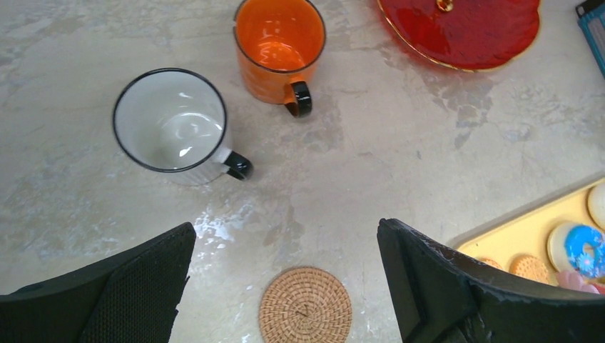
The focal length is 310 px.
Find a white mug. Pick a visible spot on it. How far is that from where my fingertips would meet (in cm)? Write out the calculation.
Where the fingertips would meet: pixel (290, 226), depth ≈ 14.8 cm
White mug: pixel (171, 121), depth ≈ 33.4 cm
Forward = object depth - fingertip depth = 33.4 - 14.8 = 18.6 cm
Right of the fingertips ≈ -14.0 cm
Down from the fingertips ≈ -8.2 cm
Straight-line distance = √(forward² + right² + down²) = √(18.6² + (-14.0)² + (-8.2)²) = 24.7 cm
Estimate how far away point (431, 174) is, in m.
0.378
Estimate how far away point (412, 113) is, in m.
0.388
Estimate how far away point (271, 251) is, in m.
0.333
